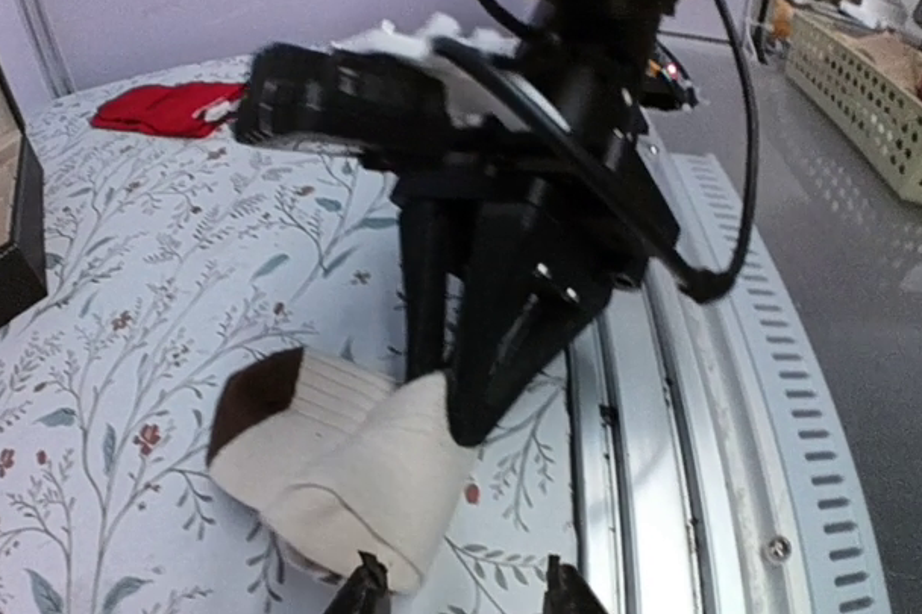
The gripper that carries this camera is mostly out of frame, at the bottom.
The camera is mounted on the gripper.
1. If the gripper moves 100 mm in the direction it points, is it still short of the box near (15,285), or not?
Yes
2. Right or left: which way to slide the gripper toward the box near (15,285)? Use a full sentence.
To line up with the box near (15,285), the gripper must shift left.
